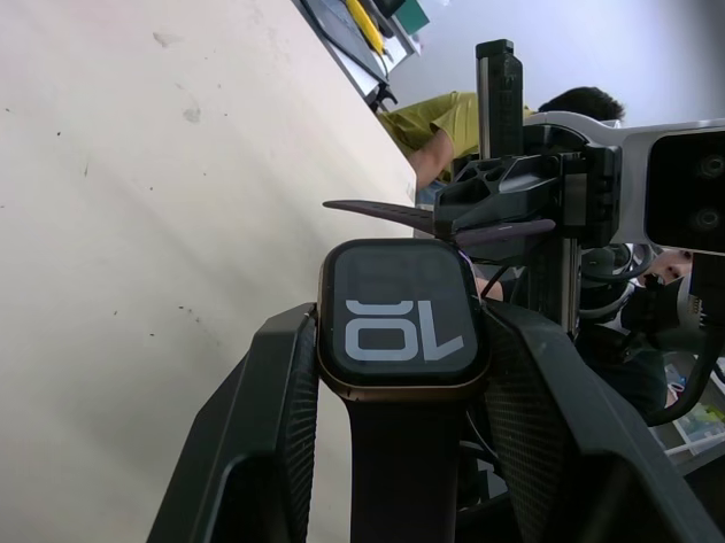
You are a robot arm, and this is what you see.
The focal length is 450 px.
Q1. Compute the depth of the point at (252,384) in camera coordinates. [centimetres] Number only.
A1. 7

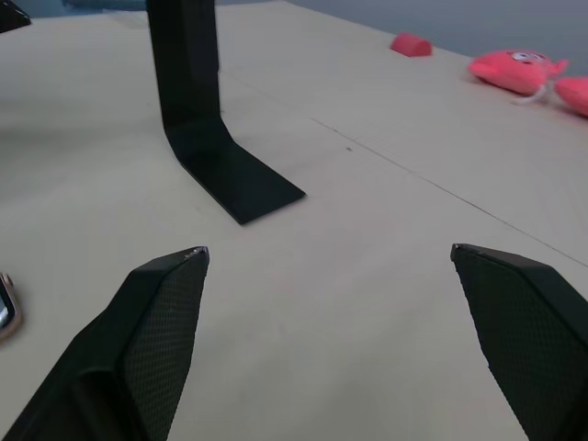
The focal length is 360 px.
Q2. Compute the depth of the point at (429,172) in camera coordinates. [centimetres] Number only.
A2. 30

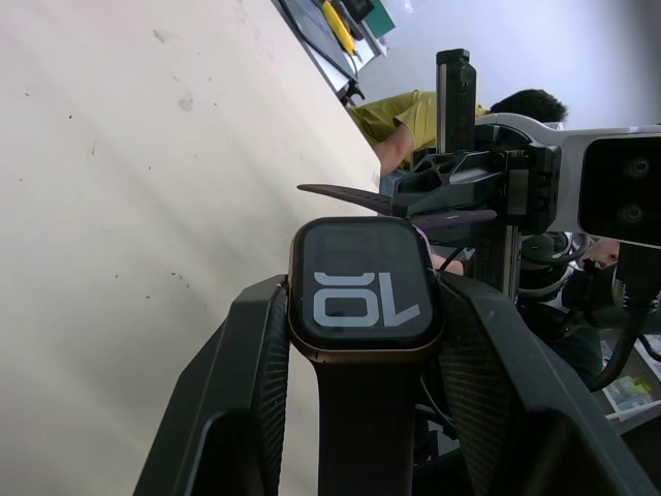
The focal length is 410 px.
Q3. Compute the depth of the point at (425,324) in camera coordinates. [centimetres] Number only.
A3. 9

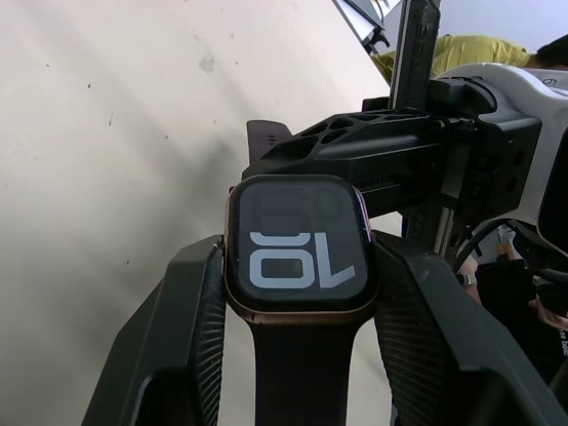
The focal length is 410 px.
Q4. Compute the depth of the point at (93,316) in camera coordinates. [centimetres] Number only.
A4. 12

